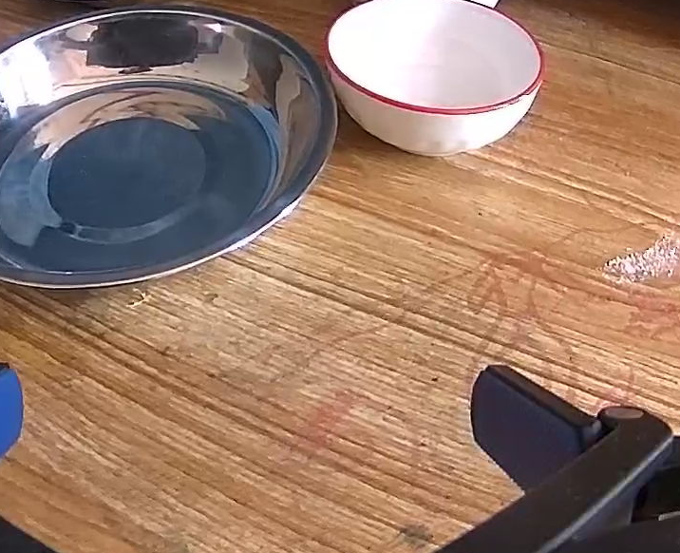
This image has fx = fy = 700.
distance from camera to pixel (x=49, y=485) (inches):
7.1
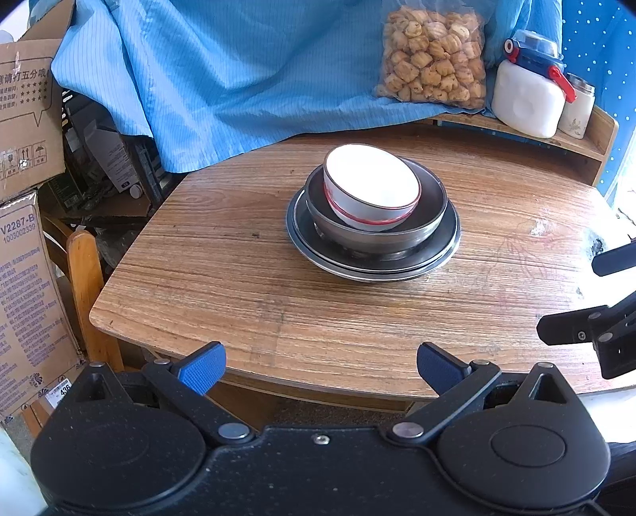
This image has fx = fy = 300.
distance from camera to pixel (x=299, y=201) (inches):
11.4
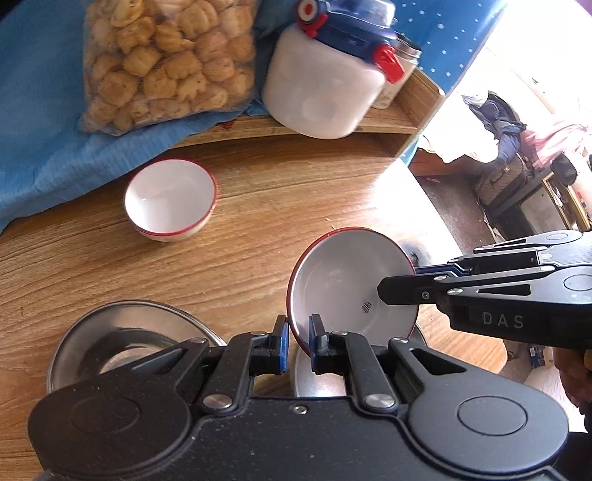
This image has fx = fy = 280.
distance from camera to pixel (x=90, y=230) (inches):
8.6
